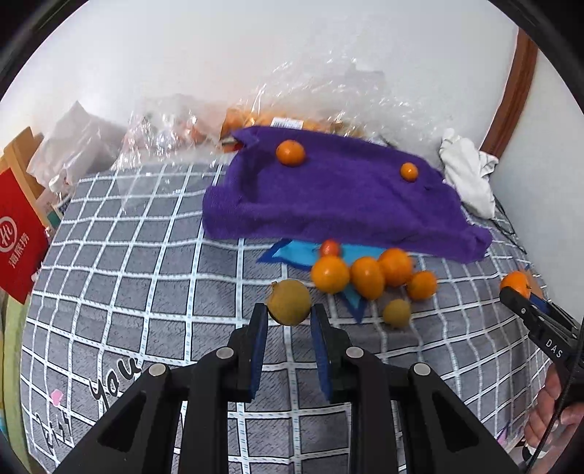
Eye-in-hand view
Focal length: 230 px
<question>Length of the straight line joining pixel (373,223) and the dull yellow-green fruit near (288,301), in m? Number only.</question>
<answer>0.147</answer>
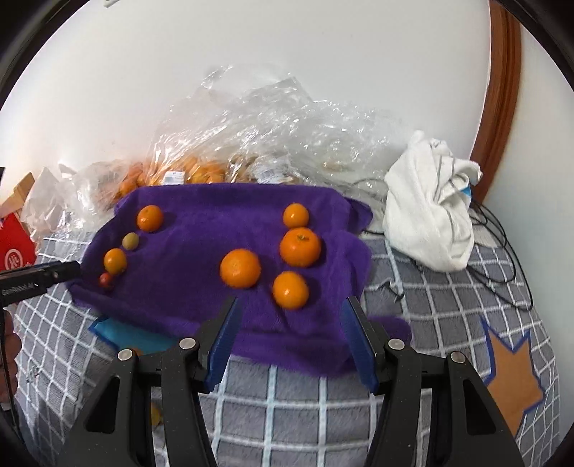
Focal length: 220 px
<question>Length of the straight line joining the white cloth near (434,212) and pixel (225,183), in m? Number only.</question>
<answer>0.271</answer>
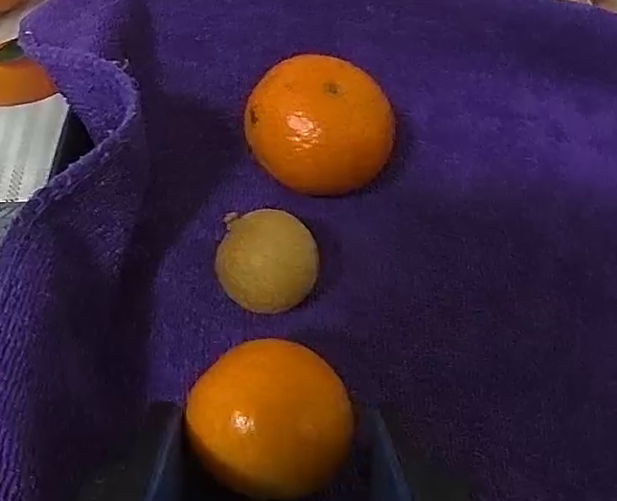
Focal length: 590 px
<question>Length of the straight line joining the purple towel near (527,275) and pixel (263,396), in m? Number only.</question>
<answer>0.095</answer>
